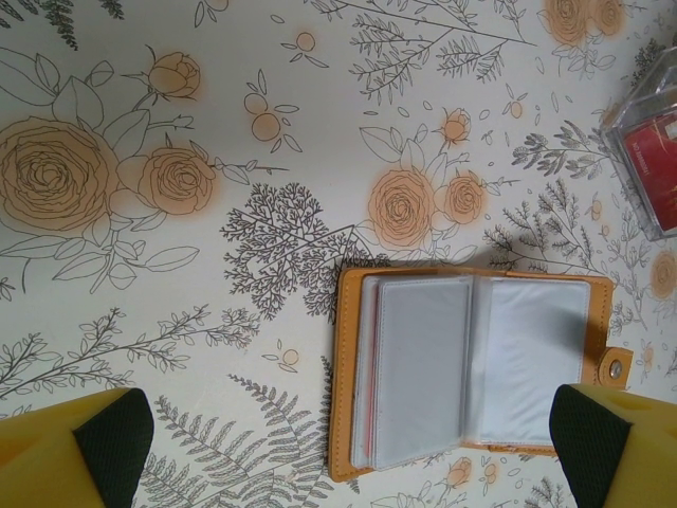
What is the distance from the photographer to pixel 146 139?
15.5 cm

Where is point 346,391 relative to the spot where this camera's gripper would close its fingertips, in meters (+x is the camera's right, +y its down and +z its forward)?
(0.000, 0.031, 0.103)

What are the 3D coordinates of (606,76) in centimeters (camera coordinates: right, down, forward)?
(17.8, -12.0, 27.4)

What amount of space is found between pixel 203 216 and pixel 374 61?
0.356 feet

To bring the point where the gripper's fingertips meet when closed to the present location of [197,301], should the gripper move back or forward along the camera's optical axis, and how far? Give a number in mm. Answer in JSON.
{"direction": "forward", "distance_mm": 75}

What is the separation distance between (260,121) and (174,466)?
0.148 m

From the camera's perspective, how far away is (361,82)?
0.633 feet

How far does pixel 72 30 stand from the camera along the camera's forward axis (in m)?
0.142

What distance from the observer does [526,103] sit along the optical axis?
243 millimetres

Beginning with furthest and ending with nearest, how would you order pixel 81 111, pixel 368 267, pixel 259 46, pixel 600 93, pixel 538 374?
pixel 600 93 → pixel 538 374 → pixel 368 267 → pixel 259 46 → pixel 81 111

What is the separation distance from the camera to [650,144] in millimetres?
272

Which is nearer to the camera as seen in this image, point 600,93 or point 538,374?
point 538,374

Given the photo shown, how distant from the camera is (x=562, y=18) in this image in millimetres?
250

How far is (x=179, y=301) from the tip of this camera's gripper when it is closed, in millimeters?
99

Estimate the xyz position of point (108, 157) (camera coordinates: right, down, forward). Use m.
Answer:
(-0.086, -0.036, 0.150)

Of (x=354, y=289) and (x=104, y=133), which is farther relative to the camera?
(x=354, y=289)

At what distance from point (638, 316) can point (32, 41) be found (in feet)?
1.305

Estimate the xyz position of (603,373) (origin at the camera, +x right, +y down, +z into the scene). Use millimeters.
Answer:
(139, 63, 218)

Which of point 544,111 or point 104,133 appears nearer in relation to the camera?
point 104,133

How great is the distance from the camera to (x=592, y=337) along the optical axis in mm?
225

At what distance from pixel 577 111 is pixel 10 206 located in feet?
0.993

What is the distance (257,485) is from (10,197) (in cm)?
15.3

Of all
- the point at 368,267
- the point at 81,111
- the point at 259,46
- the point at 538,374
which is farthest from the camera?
the point at 538,374

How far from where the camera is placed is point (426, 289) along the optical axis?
0.677 ft

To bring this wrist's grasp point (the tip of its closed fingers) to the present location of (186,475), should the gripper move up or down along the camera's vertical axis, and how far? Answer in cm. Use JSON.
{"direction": "down", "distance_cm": 5.9}

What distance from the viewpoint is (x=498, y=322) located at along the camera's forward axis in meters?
0.225

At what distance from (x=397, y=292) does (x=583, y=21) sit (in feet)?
0.715
